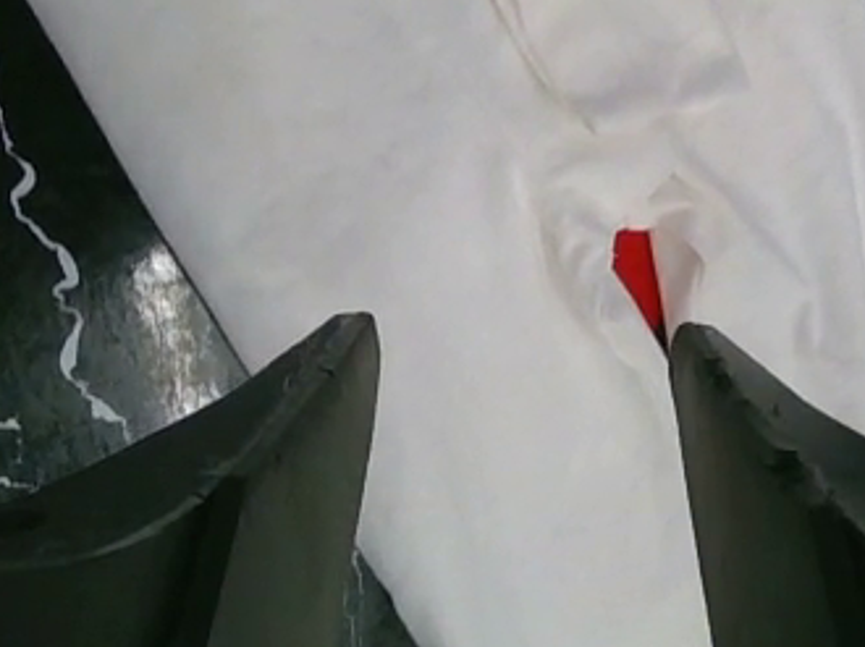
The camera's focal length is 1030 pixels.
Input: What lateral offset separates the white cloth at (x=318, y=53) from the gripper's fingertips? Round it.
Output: 5 centimeters to the left, roughly.
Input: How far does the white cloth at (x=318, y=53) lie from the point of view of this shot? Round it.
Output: The depth is 25 centimeters.
